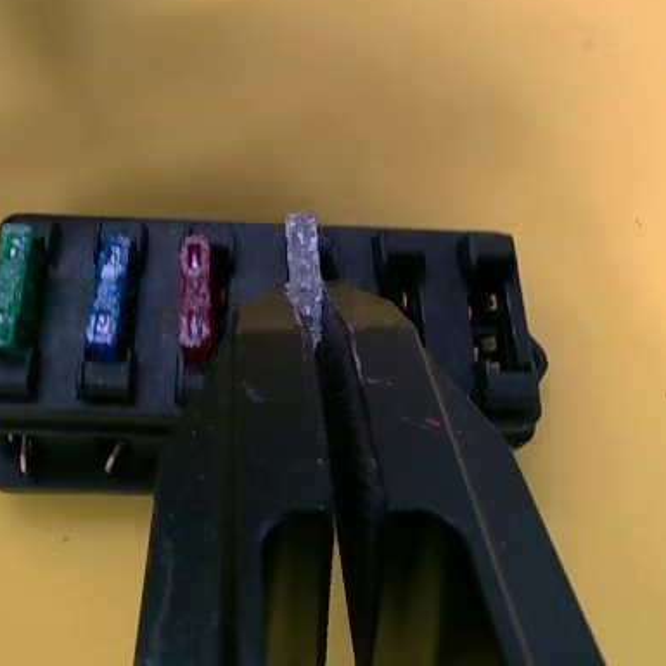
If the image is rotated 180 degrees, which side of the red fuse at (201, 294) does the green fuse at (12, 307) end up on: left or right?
right
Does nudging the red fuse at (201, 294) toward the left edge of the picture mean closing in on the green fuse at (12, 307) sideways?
yes
